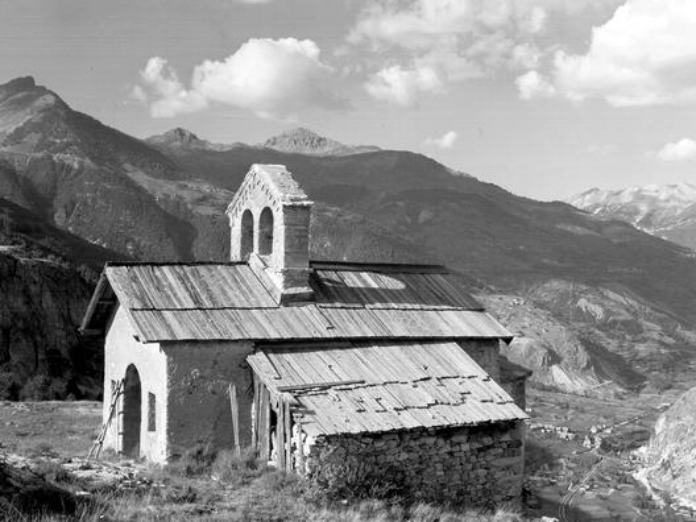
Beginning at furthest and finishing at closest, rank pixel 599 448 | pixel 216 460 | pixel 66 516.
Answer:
pixel 599 448, pixel 216 460, pixel 66 516

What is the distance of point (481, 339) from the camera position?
18.3m

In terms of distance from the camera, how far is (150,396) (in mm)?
16030

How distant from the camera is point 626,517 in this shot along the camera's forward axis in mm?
32639

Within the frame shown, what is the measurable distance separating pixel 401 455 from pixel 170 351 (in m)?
4.88

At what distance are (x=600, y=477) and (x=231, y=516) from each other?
35.4 m

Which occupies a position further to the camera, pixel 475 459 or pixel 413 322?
pixel 413 322

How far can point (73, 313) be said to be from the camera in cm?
5991

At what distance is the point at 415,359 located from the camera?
16564mm

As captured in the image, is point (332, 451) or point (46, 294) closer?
point (332, 451)

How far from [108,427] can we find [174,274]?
4.40 metres

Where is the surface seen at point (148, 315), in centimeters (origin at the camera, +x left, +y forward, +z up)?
(398, 1554, -109)

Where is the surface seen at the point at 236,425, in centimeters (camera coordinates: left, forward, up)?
(221, 1536, -325)

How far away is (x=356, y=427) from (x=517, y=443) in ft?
12.5

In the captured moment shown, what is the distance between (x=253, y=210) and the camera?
1859 cm

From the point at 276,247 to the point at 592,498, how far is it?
25693 millimetres

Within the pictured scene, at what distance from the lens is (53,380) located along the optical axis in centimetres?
4898

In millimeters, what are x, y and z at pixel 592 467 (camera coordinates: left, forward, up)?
(-14287, 44990, -12059)

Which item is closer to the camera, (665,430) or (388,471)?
(388,471)

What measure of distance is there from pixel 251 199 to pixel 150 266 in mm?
2941

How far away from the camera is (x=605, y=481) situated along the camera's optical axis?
4063 centimetres

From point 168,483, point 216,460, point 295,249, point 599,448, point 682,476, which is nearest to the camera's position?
point 168,483

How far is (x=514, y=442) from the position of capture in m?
15.4
